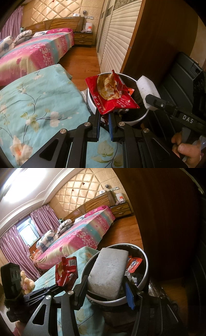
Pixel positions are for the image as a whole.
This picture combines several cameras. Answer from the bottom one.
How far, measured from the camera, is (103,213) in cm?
148.1

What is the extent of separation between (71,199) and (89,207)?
0.746m

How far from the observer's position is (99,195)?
172.0 centimetres

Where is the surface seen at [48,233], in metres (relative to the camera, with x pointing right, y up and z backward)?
(-1.214, 0.527, -1.347)

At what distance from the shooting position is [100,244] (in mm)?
1356

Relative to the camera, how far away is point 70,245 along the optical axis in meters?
0.735

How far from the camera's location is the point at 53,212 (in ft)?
7.341

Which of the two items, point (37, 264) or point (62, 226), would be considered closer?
point (37, 264)

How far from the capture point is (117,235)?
53.22 inches

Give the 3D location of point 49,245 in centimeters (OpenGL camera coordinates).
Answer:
(-120.7, 27.4, -140.9)

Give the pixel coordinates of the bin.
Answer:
(146, 271)

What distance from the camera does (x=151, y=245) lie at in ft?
1.023

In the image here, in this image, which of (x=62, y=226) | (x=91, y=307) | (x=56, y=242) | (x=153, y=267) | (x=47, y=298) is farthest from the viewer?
(x=62, y=226)

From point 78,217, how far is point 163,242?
248.1 cm

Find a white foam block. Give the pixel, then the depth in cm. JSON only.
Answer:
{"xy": [109, 270], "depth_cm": 10.6}

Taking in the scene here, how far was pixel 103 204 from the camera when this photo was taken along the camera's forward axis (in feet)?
5.911

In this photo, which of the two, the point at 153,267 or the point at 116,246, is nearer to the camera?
the point at 116,246

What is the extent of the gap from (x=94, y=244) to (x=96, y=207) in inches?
60.84

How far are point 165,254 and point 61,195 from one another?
3.103 m
